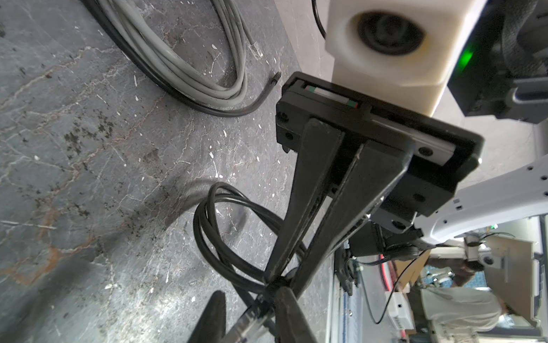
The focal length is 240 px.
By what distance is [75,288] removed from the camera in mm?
101

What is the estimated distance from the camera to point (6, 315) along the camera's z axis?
0.080 m

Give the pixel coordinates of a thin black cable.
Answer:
(224, 226)

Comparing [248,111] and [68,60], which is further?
[248,111]

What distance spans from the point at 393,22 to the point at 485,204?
40.8 cm

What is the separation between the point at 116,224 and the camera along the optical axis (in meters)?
0.124

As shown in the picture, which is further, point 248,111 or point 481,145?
point 248,111

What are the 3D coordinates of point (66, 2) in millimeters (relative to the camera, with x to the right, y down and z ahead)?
(-124, -94, 128)

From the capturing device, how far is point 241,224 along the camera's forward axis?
225 millimetres

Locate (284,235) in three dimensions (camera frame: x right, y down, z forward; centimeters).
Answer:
(0.4, 2.8, 11.4)

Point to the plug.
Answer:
[243,330]

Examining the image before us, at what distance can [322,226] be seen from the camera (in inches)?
4.32

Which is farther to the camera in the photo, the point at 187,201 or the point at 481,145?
the point at 187,201

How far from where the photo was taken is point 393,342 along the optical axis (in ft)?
2.316

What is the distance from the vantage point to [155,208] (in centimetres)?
14.8

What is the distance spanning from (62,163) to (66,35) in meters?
0.072

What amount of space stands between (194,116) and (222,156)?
1.74 inches

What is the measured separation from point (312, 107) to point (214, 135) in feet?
0.405

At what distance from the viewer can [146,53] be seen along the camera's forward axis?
6.20 inches
